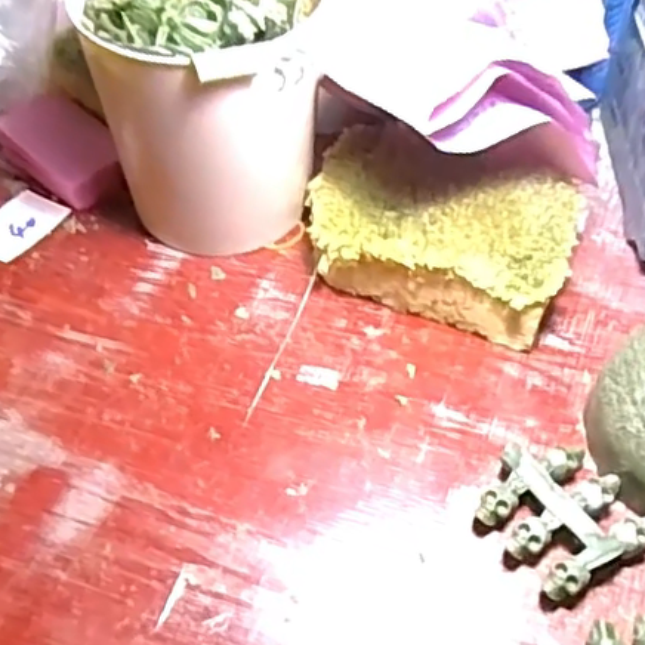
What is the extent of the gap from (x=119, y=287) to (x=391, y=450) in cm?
16.5

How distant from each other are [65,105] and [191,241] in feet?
0.415

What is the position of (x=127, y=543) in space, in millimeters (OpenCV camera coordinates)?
(-79, 90, 341)

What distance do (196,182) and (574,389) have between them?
8.09 inches

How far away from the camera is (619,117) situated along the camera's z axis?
0.489m

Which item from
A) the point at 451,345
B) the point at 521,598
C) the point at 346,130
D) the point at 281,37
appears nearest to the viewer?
the point at 521,598

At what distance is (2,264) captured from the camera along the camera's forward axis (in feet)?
1.453

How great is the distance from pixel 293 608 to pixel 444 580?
2.42 inches

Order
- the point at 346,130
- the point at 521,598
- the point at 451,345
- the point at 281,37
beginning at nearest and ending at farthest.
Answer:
the point at 521,598 < the point at 281,37 < the point at 451,345 < the point at 346,130

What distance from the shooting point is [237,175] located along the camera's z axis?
41.7 cm

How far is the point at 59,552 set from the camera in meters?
0.339

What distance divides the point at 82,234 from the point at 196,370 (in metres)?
0.114

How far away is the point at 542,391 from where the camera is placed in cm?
39.4

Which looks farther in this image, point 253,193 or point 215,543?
point 253,193

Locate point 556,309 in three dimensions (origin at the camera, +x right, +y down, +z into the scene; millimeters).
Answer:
(117, -6, 427)

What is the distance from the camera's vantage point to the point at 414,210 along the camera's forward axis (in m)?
0.412

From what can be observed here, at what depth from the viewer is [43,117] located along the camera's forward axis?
490 millimetres

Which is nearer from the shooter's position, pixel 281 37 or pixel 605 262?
pixel 281 37

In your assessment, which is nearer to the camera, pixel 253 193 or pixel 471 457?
pixel 471 457

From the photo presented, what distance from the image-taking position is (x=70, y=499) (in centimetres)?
35.6

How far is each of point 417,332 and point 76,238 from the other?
18.9 centimetres

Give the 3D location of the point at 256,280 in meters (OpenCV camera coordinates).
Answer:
(-0.034, -0.021, 0.439)

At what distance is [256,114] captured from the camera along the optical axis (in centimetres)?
38.5
